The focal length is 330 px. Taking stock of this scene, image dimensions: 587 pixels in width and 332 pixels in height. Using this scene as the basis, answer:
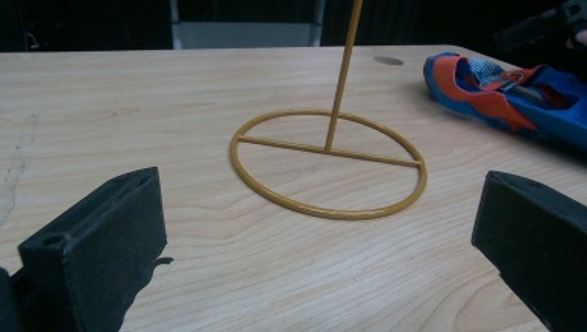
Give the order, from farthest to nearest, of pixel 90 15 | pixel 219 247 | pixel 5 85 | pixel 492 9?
1. pixel 90 15
2. pixel 492 9
3. pixel 5 85
4. pixel 219 247

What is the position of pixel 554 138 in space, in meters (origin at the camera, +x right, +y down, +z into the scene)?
(0.256, -0.027, 0.325)

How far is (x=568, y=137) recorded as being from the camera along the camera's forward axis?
311 millimetres

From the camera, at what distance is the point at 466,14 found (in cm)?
136.6

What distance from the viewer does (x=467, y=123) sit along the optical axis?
363 millimetres

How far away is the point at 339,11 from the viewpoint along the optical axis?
2.295 metres

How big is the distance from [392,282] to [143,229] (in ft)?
0.447

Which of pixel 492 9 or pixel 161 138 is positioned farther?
pixel 492 9

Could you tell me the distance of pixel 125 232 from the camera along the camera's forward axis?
7.2 centimetres

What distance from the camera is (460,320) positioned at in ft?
0.515

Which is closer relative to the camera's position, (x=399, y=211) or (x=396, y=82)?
(x=399, y=211)

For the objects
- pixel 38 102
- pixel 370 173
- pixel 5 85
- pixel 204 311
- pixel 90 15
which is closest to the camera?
pixel 204 311

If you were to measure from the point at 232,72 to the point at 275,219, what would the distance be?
277mm

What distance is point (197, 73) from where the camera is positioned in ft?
1.334

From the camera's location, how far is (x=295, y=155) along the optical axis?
26.8 cm

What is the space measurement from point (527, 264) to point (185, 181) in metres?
0.197

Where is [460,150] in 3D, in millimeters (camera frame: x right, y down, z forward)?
(154, -14, 306)

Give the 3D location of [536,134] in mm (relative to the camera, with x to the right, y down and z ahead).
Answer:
(244, -32, 334)

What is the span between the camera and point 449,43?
1.454 metres

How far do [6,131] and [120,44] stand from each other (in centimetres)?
142.3

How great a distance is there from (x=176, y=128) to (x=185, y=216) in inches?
4.53

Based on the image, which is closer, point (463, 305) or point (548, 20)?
point (463, 305)

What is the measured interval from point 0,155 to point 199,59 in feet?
0.909
